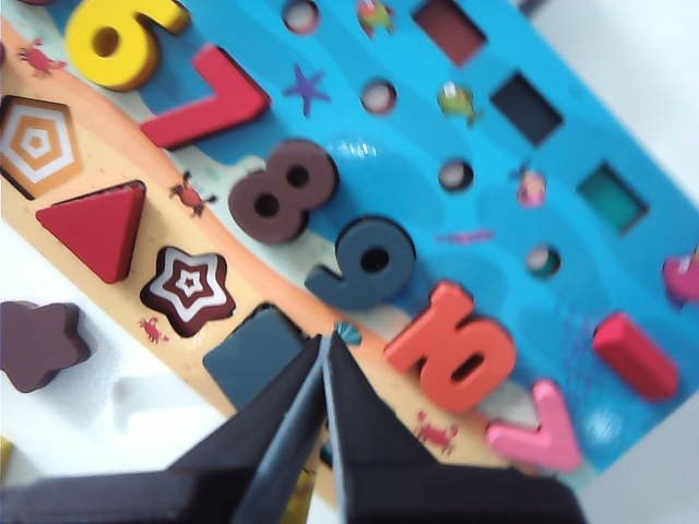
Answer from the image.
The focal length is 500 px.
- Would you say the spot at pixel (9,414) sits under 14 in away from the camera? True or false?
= true
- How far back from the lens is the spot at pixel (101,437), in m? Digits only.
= 0.200
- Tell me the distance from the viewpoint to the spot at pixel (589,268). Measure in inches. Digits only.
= 7.4
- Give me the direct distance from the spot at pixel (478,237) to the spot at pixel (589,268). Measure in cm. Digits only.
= 4.3
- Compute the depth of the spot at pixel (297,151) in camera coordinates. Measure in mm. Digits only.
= 175
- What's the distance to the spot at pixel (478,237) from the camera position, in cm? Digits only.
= 18.6
